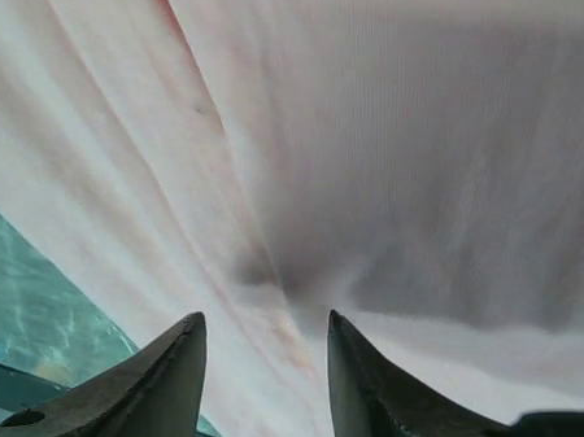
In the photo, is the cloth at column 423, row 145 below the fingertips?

No

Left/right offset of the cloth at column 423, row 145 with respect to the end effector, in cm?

Right by 3.5 cm

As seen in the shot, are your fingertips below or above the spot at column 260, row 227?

Below

